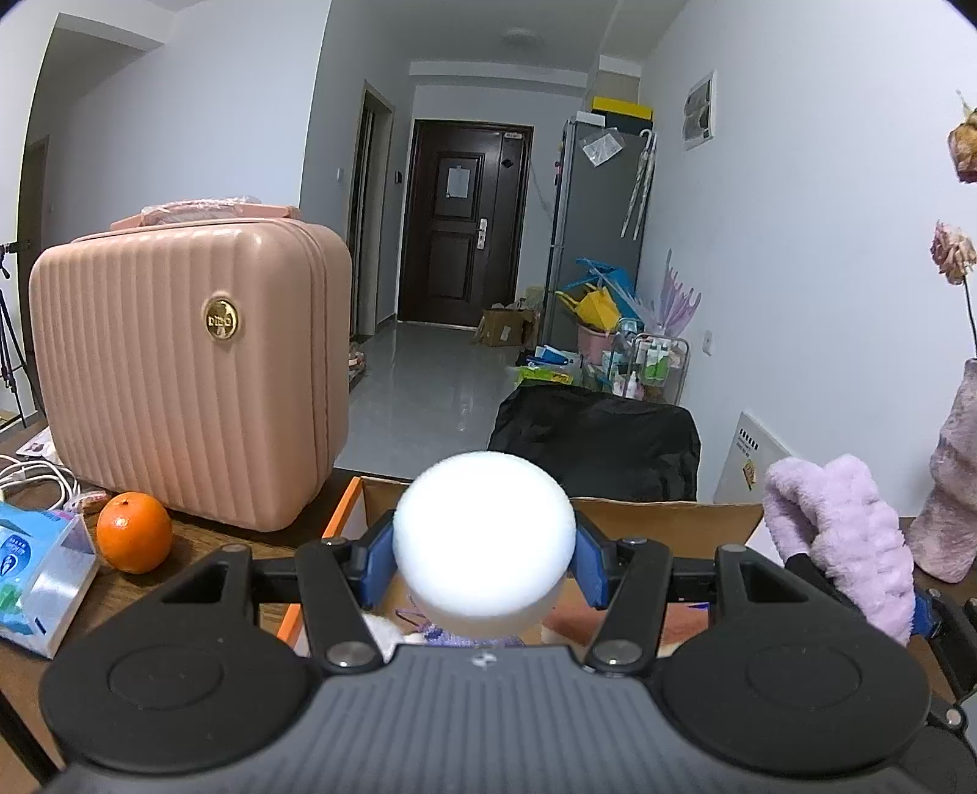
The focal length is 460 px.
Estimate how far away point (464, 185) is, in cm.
413.0
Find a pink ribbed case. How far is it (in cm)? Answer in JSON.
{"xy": [190, 379], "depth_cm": 26.5}
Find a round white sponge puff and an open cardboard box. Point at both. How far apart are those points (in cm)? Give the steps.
Round white sponge puff: pixel (484, 541), depth ~ 11.4 cm
Open cardboard box: pixel (660, 520), depth ~ 31.6 cm
Offset in the image plane ~ 13.9 cm
Depth offset = 31.6 - 11.4 = 20.2 cm
Total distance = sqrt(offset in the image plane**2 + depth offset**2) = sqrt(13.9**2 + 20.2**2) = 24.5 cm
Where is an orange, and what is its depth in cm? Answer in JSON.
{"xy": [135, 533], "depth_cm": 24.1}
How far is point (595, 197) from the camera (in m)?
2.520
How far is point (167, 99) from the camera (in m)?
1.893
